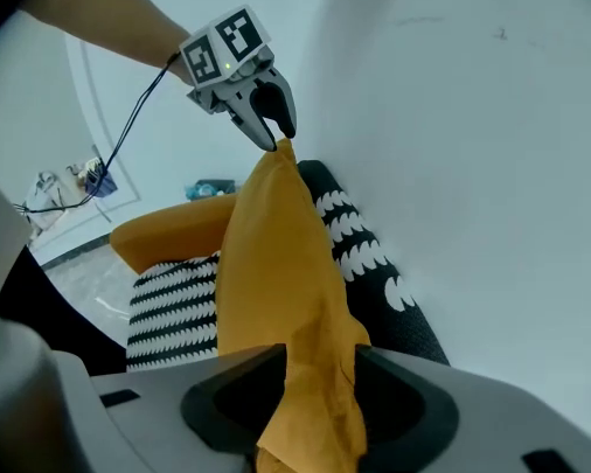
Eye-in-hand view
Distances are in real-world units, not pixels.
Q1. Compute the norm of the vector from point column 240, row 110 to point column 259, row 120. Round it.
A1. 3 centimeters

Q2. distance camera point column 240, row 110
Round it.
A2. 22 centimeters

Q3. Estimate depth: point column 435, row 197. Round it.
A3. 15 centimeters

